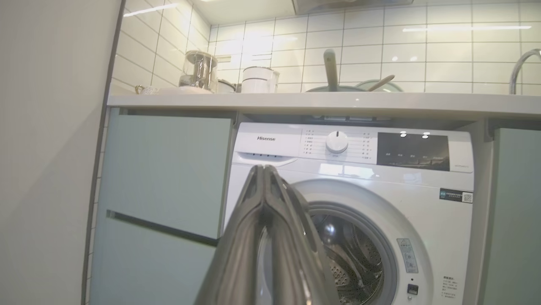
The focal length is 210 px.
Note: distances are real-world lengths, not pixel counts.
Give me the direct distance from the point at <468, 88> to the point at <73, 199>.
173.0 cm
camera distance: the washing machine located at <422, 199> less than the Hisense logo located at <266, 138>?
Yes
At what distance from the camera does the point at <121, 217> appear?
75.1 cm
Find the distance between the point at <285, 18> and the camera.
121.2 cm
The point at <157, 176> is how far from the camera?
68.6 cm
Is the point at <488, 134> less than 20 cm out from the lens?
No
